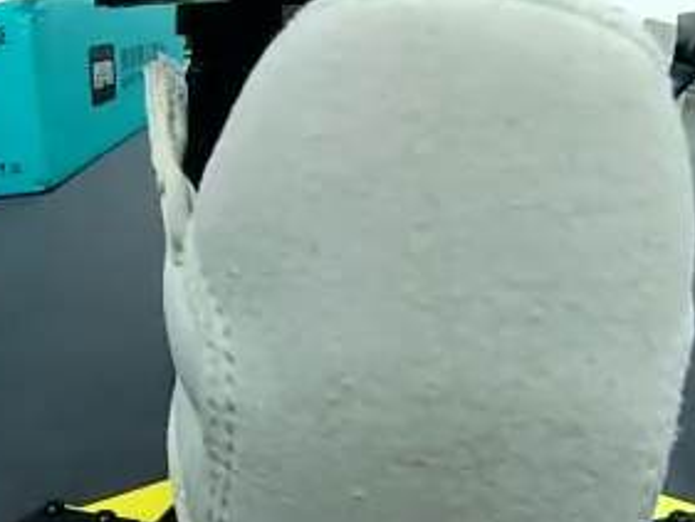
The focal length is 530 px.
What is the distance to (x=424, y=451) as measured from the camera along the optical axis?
0.159ft

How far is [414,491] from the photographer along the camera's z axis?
0.049 meters

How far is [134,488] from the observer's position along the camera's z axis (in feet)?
0.428

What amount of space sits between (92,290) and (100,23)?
1.053 feet

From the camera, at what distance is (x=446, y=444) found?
4.8 centimetres

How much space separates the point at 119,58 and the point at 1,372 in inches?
15.92

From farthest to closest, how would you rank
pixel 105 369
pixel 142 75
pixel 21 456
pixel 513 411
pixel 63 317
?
pixel 142 75 > pixel 63 317 > pixel 105 369 > pixel 21 456 > pixel 513 411

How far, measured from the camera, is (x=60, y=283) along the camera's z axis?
236 mm

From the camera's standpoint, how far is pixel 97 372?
0.580 ft

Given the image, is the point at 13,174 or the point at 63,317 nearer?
the point at 63,317

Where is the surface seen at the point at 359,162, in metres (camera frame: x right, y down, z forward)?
(0.001, -0.010, 0.050)

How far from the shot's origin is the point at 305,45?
5.1cm

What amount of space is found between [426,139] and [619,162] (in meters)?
0.020

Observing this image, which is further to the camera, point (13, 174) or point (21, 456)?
point (13, 174)

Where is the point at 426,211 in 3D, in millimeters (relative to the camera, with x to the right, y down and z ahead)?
(7, -5, 49)

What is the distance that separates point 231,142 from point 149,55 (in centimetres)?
59.4

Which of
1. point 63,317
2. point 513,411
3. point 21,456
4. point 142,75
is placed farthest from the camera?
point 142,75

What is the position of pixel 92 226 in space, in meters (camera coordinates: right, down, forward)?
(-0.162, -0.023, 0.303)

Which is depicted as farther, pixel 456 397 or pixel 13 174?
pixel 13 174

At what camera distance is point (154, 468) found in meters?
0.138

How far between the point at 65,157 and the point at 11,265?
16.5cm

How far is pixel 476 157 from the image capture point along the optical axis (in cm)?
4.8
